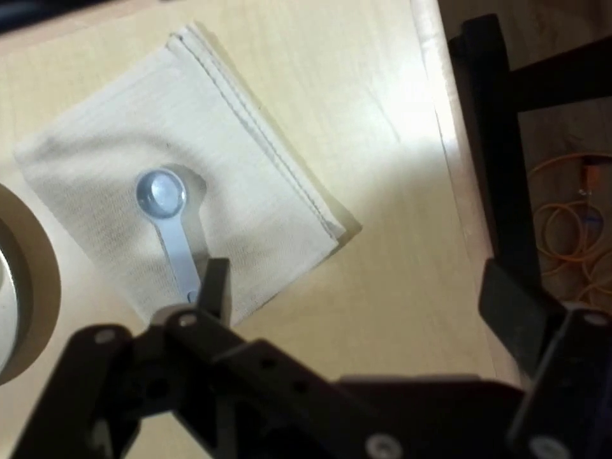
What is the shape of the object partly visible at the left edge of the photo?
The visible part has a rounded, circular outline.
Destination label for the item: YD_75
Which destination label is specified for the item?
YD_75
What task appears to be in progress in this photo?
Manipulating items on a table
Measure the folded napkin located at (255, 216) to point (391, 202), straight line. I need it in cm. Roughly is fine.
Point (391, 202) lies at a distance from the folded napkin located at (255, 216) of about 12 cm.
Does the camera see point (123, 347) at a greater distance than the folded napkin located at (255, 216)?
no
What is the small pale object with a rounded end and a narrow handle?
It is a small measuring spoon.
